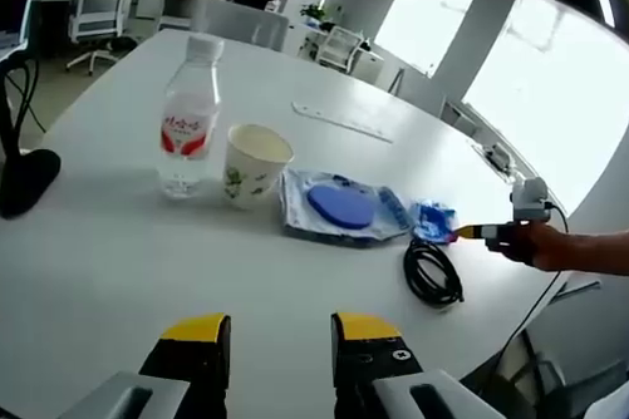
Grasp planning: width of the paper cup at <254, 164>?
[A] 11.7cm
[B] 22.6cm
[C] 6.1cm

C

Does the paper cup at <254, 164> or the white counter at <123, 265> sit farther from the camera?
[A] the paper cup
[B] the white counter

A

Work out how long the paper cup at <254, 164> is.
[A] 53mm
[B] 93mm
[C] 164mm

B

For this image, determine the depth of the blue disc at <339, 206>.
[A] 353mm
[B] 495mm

A

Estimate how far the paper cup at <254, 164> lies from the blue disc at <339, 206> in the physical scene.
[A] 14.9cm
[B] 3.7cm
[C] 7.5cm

A

